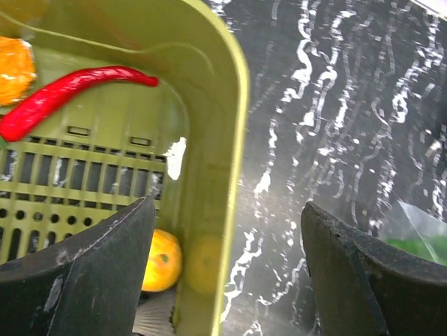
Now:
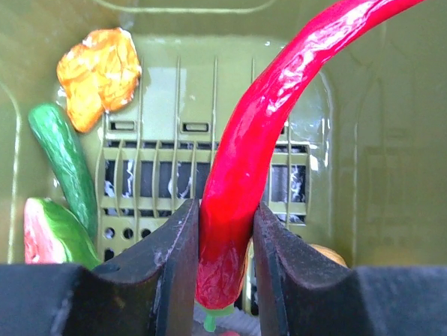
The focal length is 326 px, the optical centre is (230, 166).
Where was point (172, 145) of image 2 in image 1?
[55, 142]
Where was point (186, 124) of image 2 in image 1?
[70, 127]
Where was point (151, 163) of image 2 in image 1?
[33, 155]
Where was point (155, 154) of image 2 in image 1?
[38, 148]
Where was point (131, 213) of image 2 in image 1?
[8, 195]
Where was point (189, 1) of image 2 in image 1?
[85, 34]
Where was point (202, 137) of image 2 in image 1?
[83, 140]
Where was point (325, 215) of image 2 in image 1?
[173, 210]
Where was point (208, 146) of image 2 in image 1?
[87, 147]
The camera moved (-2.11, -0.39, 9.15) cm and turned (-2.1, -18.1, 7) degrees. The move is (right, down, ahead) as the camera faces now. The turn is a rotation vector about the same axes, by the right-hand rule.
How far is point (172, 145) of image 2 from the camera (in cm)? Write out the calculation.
Same point in image 1: (55, 142)
Lens distortion: small
With the camera's turn undone = (55, 142) rotated by (2.1, 18.1, -7) degrees = (169, 146)
Disparity in x = 169 − 172 = -3 px, too small to triangulate
Estimated depth ≈ 27.9 cm
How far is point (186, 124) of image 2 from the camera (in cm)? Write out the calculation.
Same point in image 1: (70, 127)
Lens distortion: small
With the camera's turn undone = (70, 127) rotated by (2.1, 18.1, -7) degrees = (180, 131)
Disparity in y = 131 − 124 = 7 px, too small to triangulate
Estimated depth ≈ 27.8 cm
